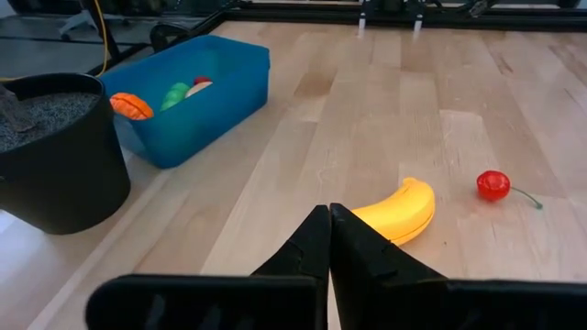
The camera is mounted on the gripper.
Does hugging the left side of the frame give more or less clearance from the curved yellow plastic banana than hugging the right side? Return JSON.
Answer: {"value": "more"}
If this photo were rotated 360 degrees, which side would the curved yellow plastic banana be on, left or right? Return JSON.
Answer: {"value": "right"}
The dark pot at pixel (64, 175) would end up on which side, right or left, if the picture were turned through 180°? Return JSON.
Answer: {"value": "right"}
